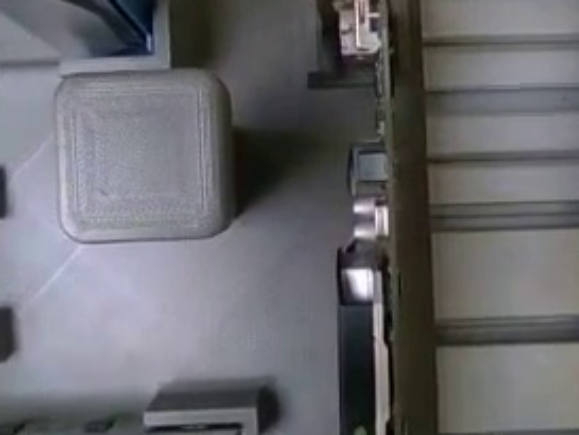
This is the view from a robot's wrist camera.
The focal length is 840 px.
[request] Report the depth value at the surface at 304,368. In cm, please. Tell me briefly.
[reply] Relative to the camera, the surface at 304,368 sits at a depth of 28.1 cm.
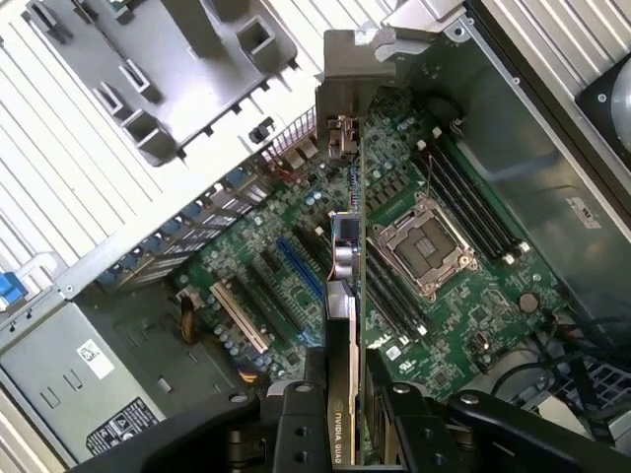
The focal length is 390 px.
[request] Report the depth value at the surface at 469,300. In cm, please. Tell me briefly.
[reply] Relative to the camera, the surface at 469,300 sits at a depth of 40.9 cm.
